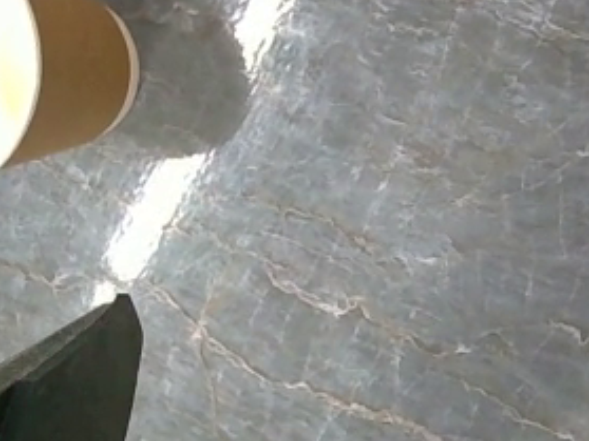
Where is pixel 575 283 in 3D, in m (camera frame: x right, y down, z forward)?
(0.108, 0.024, 0.310)

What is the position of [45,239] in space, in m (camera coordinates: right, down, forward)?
(-0.108, 0.008, 0.375)

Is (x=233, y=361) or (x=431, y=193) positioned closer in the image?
(x=431, y=193)

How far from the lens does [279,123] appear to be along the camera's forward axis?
1.103 feet

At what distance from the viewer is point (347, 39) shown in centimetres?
32.3

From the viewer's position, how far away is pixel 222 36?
0.338 metres

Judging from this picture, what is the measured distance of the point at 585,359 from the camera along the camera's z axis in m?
0.313

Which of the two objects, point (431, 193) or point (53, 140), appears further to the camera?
point (431, 193)

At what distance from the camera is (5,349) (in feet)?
1.276

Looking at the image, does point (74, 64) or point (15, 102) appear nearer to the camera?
point (15, 102)

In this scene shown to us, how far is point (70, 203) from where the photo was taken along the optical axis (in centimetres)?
36.9

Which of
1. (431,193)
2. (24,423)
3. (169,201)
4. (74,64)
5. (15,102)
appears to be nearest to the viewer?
(24,423)

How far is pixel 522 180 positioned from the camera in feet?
1.019

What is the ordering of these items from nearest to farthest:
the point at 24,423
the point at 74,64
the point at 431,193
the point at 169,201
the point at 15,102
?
the point at 24,423, the point at 15,102, the point at 74,64, the point at 431,193, the point at 169,201

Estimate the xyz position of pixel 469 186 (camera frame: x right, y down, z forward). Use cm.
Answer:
(6.9, -1.3, 31.7)

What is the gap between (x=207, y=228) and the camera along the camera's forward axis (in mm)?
352

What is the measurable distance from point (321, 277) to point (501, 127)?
94mm

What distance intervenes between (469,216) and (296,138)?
7.6 cm

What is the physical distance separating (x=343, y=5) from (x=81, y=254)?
157 millimetres

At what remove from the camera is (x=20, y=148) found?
0.273m

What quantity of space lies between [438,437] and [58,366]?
0.806 feet

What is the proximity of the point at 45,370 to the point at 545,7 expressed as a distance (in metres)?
0.246

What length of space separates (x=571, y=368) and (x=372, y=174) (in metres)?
0.109
